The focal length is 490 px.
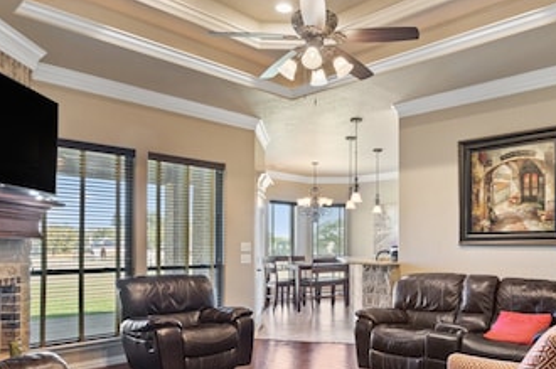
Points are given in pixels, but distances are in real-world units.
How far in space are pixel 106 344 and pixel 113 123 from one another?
2.35 m

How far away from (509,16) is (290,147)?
209 inches

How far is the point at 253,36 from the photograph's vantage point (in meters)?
3.38

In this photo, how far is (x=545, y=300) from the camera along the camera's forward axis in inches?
160

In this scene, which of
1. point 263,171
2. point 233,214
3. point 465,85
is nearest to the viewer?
point 465,85

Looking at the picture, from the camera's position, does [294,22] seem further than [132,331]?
No

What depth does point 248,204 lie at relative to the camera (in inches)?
261

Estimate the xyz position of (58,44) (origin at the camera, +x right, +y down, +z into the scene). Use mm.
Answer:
(-1830, -1148, 4607)

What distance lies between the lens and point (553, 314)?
156 inches

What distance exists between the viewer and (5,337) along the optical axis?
14.2ft

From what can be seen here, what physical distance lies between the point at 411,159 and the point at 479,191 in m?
1.00

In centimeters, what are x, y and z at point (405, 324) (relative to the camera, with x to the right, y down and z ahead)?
(132, 145, 481)

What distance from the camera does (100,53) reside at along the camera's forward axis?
4.73 metres

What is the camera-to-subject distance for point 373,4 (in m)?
4.46

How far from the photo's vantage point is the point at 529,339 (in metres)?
3.69

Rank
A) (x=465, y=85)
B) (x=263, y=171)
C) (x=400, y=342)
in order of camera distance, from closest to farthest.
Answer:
1. (x=400, y=342)
2. (x=465, y=85)
3. (x=263, y=171)

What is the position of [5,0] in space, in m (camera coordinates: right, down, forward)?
(-1.88, -1.26, 3.91)

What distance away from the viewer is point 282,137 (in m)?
8.11

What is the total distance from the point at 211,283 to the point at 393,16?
339 cm

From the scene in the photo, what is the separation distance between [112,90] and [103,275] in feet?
6.38

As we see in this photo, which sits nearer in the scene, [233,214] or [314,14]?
[314,14]

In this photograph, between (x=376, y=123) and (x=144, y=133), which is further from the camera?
(x=376, y=123)

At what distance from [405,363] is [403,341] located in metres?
0.20
